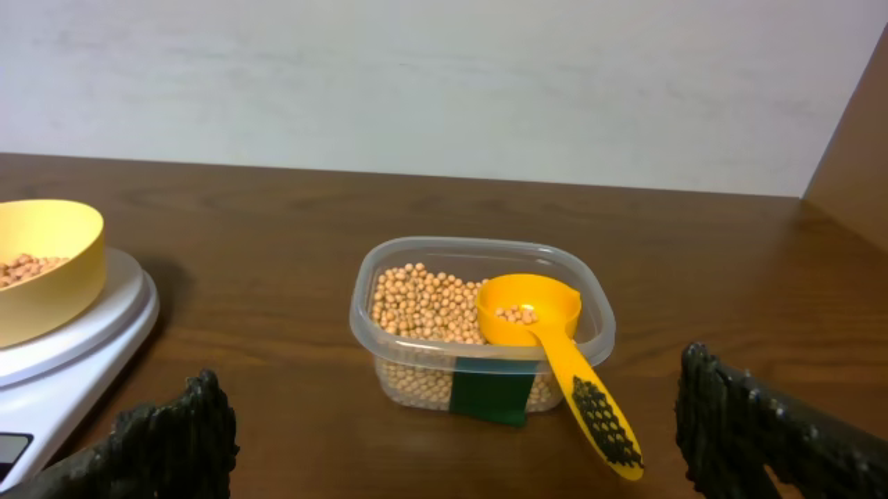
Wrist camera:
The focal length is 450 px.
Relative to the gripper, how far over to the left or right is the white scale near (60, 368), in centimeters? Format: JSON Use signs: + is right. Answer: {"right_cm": -23.1}
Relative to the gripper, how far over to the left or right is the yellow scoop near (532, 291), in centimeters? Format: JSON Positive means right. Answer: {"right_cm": 6.2}
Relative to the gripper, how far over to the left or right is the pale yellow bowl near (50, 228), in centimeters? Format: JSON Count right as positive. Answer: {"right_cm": -28.0}
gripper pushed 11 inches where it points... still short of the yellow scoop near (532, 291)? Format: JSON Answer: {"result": false}
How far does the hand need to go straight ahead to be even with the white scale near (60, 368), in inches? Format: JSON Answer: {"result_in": 5.6}
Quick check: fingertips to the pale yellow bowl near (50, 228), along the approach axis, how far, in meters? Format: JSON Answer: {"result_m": 0.222}
